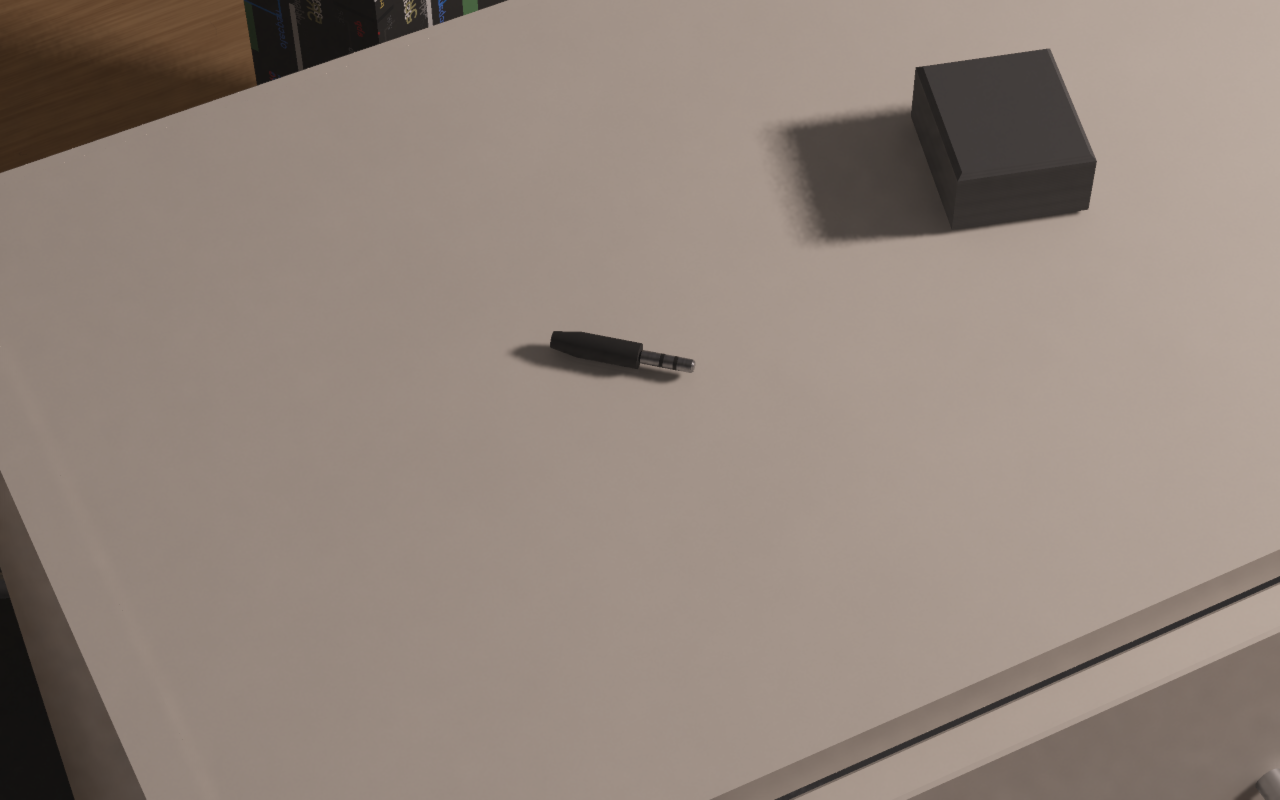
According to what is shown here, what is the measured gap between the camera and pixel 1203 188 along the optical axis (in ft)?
2.370

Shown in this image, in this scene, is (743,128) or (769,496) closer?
(769,496)

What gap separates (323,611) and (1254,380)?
23.6 cm

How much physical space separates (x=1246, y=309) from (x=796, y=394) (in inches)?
4.66

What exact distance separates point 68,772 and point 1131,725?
40.7 cm

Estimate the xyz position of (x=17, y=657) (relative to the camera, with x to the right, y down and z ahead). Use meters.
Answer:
(-0.239, 0.099, 1.052)

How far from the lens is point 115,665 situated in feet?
2.064

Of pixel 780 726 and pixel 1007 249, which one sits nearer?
pixel 780 726

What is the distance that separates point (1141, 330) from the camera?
69.1 centimetres

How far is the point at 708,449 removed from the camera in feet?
2.192

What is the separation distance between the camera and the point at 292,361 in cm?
68.7

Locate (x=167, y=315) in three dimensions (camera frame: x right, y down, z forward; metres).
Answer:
(-0.120, -0.021, 0.697)

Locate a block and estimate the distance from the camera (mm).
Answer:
(1002,138), 705 mm

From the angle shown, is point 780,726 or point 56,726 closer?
point 780,726

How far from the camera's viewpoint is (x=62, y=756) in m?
0.912

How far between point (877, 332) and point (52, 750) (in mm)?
460

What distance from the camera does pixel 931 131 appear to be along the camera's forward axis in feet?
2.353

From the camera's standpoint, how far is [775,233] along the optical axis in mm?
713
